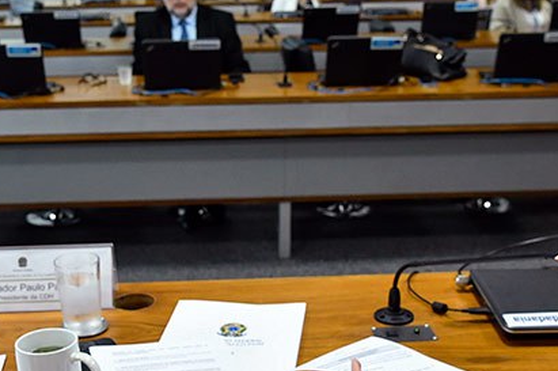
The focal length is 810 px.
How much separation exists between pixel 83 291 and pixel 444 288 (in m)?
0.65

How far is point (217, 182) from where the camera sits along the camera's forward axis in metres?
3.46

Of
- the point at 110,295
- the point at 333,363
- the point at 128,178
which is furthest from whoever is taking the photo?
the point at 128,178

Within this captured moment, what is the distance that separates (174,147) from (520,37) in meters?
1.53

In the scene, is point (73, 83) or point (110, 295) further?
point (73, 83)

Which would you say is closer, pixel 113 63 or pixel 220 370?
pixel 220 370

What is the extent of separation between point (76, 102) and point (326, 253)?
1235mm

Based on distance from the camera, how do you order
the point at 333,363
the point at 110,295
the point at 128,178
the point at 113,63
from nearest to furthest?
the point at 333,363
the point at 110,295
the point at 128,178
the point at 113,63

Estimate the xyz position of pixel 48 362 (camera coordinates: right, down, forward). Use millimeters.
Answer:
(-298, 228, 1025)

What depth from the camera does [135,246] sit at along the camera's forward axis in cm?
365

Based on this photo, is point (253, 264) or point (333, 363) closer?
point (333, 363)

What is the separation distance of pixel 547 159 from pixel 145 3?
4.35 m

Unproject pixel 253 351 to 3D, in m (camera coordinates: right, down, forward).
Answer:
(-0.04, 0.26, 1.23)

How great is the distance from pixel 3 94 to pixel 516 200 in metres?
2.60

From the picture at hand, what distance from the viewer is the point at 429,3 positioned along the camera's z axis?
199 inches

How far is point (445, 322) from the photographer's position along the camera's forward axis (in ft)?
4.41

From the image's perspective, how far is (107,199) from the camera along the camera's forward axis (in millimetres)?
3459

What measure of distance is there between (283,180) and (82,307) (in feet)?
7.23

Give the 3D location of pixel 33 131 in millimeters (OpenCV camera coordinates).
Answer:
(-1007, -220, 3322)

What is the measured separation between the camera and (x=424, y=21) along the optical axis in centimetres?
511

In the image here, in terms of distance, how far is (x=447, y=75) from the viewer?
3.62m

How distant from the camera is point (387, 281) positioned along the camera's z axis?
1.51 m

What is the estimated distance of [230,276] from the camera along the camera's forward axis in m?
3.25
